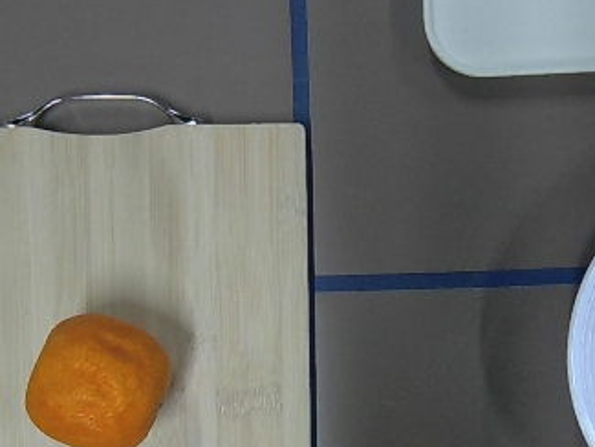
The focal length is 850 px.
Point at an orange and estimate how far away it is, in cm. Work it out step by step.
Position in the image: (96, 381)
Opposite edges: (70, 445), (127, 322)
Apparent size = √((127 − 70)² + (445 − 322)²) = 136 px
True size ≈ 7.1 cm
Depth = focal length × true size / apparent size = 850 × 7.1 / 136 = 44.4 cm
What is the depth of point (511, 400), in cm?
51.5
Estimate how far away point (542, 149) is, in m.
0.504
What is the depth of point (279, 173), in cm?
50.0
